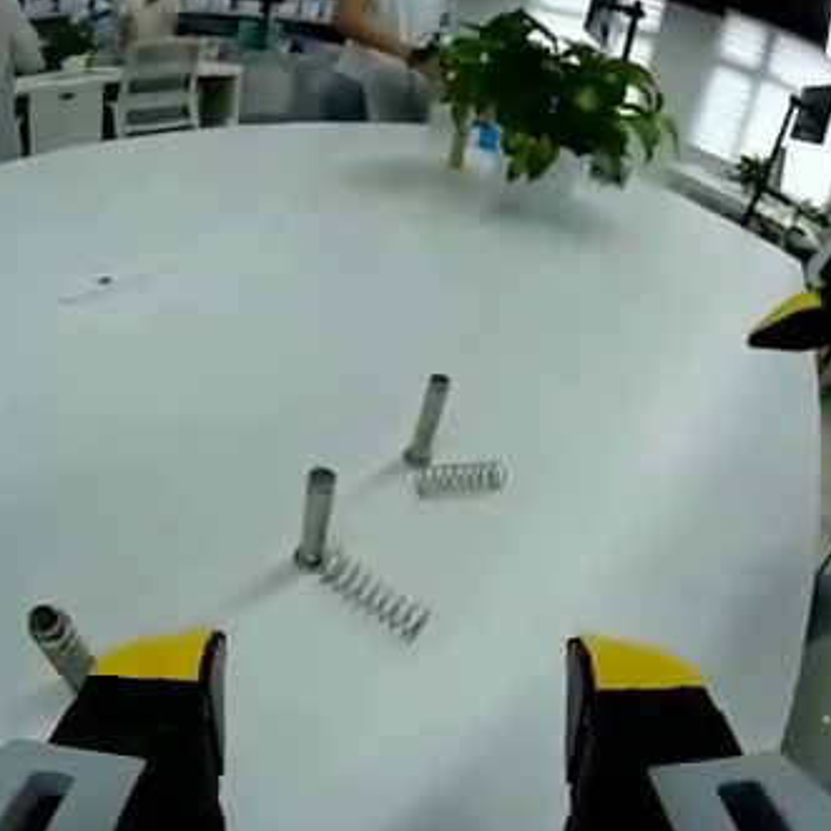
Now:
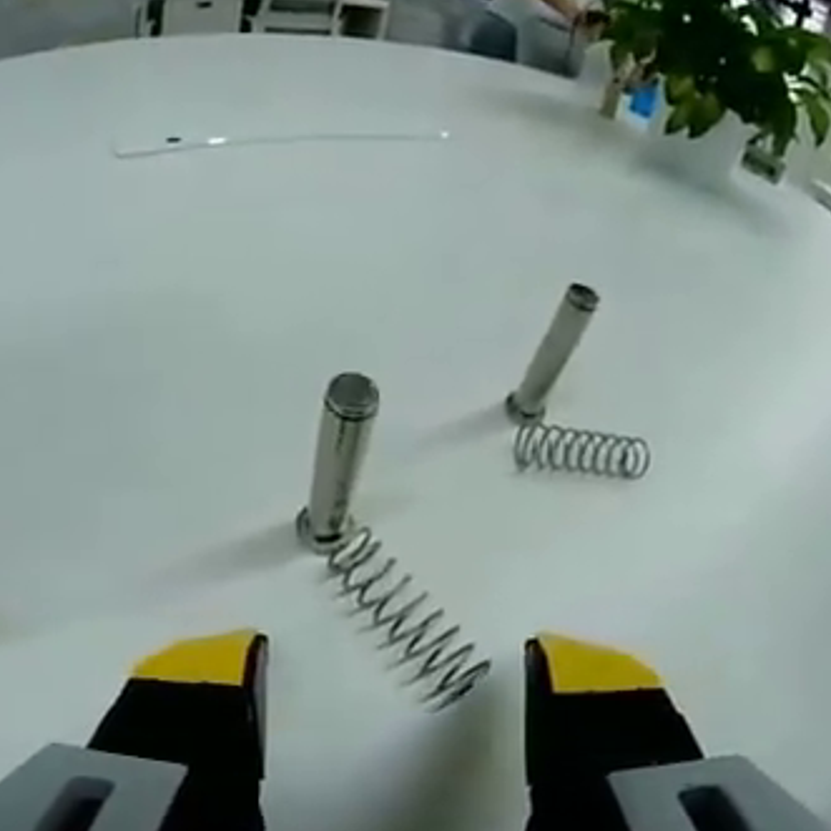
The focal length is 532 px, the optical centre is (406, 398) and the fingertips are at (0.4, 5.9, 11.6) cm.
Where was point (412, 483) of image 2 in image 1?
[354, 521]
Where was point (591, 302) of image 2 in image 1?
[446, 385]
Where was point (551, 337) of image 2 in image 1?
[424, 410]
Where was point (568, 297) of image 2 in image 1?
[431, 385]
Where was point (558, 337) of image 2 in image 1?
[429, 410]
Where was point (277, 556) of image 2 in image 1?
[285, 580]
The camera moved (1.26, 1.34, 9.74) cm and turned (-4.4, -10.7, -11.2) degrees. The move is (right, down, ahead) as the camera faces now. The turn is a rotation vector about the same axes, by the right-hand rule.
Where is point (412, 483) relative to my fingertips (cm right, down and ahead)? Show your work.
In image 1: (354, 521)
Lens distortion: small
With the camera's turn undone = (354, 521) rotated by (4.4, 10.7, 11.2) degrees = (435, 476)
Disparity in x = 435 − 412 = 23 px
Pixels from centre = 435 − 406 = 29 px
Depth = (focal length × move right − pixels from centre × move ahead) ÷ disparity = (532 × 1.26 − 29 × 9.74) ÷ 23 = (670.32 − 282.46) ÷ 23 = 387.86 ÷ 23 = 16.9 cm
Right of the camera = (x − centre x) × depth ÷ focal length = (412 − 406) × 16.9 ÷ 532 = 0.2 cm
Down from the camera = (y − centre y) × depth ÷ focal length = (483 − 398) × 16.9 ÷ 532 = 2.7 cm
Offset = (right, down, depth) − fingertips = (0.2, 2.7, 16.9) − (0.4, 5.9, 11.6) = (-0.2, -3.2, 5.3) cm
Between the fingers? no
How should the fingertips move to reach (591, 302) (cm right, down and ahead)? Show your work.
In image 1: (446, 385)
Lens distortion: too large to triangulate
Estimated depth ≈ 16.6 cm
Right of the camera ≈ 6.1 cm
Down from the camera ≈ -3.2 cm
Offset = (right, down, depth) − fingertips = (6.1, -3.2, 16.6) − (0.4, 5.9, 11.6) = (5.7, -9.1, 5.0) cm
Between the fingers? no
